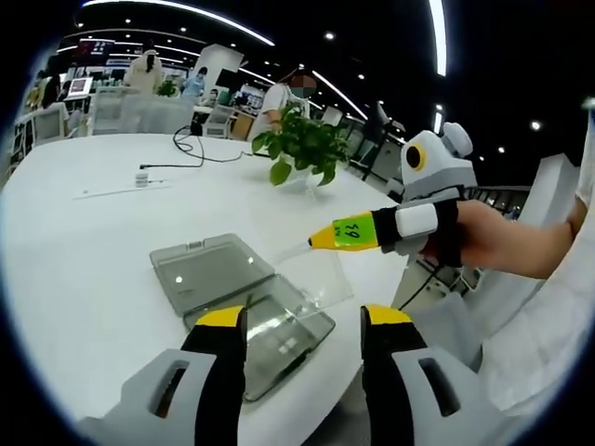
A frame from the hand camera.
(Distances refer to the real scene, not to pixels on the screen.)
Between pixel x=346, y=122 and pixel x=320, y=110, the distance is eighty-four centimetres.
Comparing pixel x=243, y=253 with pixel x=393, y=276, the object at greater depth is pixel x=393, y=276.
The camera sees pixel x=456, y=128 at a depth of thirteen centimetres.
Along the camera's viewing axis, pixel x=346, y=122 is four hundred ninety-seven centimetres out.
